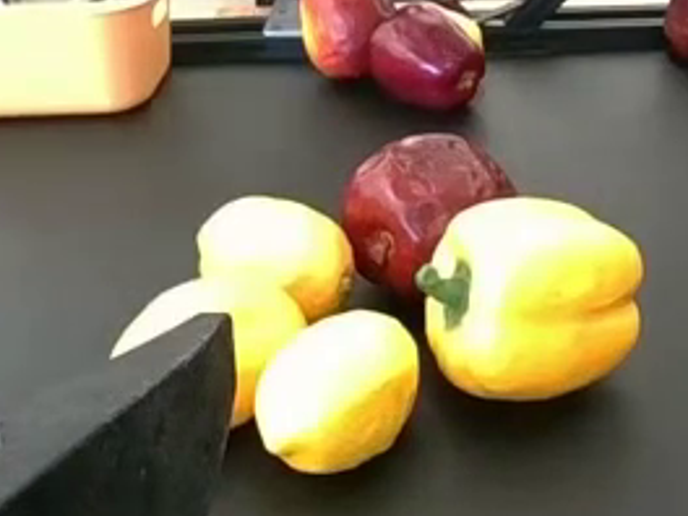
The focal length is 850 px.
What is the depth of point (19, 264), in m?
0.439
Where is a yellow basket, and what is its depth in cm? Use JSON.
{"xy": [69, 58], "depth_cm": 56.6}
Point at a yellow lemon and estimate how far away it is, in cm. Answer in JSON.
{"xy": [342, 376], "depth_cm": 28.9}
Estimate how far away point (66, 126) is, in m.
0.596
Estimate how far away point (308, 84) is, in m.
0.671
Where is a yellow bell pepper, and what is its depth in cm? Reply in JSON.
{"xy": [532, 274], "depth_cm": 30.2}
